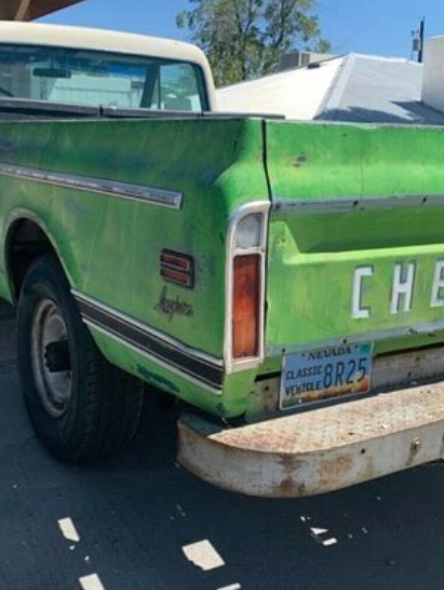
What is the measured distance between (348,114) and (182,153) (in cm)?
1237

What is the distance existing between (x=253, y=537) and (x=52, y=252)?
154 centimetres

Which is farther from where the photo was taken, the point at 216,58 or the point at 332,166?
the point at 216,58

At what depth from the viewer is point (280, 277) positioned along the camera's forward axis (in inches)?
85.4

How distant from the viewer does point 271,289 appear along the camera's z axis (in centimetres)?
215

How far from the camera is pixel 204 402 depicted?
2.21 m

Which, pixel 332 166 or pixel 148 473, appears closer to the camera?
pixel 332 166

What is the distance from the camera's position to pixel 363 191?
2315mm

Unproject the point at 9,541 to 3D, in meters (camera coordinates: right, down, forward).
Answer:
(-0.83, 0.96, 2.86)

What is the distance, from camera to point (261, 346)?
2.16m

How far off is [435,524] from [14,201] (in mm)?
2407

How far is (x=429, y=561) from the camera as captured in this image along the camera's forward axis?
296 cm

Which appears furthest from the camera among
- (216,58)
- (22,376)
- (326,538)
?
(216,58)

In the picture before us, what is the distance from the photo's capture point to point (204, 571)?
2.78 m

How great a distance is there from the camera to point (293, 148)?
2159mm

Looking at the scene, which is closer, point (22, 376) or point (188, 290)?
point (188, 290)

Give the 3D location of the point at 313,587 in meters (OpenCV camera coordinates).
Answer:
(0.33, 1.07, 2.74)

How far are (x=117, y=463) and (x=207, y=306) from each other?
166cm

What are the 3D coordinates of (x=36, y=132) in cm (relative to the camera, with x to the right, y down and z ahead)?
(-85, -75, 328)

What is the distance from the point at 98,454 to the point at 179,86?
3273 millimetres

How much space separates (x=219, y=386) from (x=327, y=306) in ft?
1.44

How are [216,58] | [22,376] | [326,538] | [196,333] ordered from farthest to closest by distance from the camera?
[216,58]
[22,376]
[326,538]
[196,333]

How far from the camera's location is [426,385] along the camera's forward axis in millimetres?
2649
